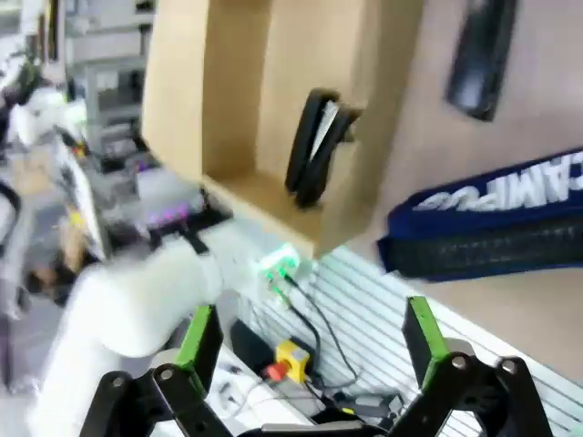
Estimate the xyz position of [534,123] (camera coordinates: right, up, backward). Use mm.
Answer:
(184, 77, -196)

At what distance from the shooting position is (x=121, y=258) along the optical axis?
84.61 inches

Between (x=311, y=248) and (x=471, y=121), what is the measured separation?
17.5 cm

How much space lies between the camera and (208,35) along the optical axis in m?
0.294

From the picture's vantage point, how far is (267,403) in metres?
0.734

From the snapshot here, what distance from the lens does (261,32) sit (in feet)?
1.098

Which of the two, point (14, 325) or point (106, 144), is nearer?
point (106, 144)

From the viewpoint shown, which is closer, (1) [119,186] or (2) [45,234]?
(1) [119,186]

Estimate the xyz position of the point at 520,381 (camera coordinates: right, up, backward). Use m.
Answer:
(0.068, -0.047, -0.075)

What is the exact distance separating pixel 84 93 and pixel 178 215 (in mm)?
1088

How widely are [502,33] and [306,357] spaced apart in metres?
0.679

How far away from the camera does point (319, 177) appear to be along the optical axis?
1.101 ft

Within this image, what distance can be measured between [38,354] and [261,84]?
3478 millimetres

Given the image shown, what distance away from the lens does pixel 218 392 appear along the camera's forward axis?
0.904 metres

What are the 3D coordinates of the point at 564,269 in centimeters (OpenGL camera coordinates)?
(22.6, -3.7, -20.7)

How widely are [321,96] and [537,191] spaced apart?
20.8cm

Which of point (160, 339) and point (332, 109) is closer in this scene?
point (332, 109)

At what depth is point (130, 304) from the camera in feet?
1.367

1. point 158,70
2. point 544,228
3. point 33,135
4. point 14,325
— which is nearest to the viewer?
point 544,228

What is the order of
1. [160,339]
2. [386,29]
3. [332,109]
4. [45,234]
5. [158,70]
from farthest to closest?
1. [45,234]
2. [160,339]
3. [158,70]
4. [332,109]
5. [386,29]

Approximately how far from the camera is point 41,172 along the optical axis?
2.064 metres

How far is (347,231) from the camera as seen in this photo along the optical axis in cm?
30.8

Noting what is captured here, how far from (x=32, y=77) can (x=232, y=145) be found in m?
0.319
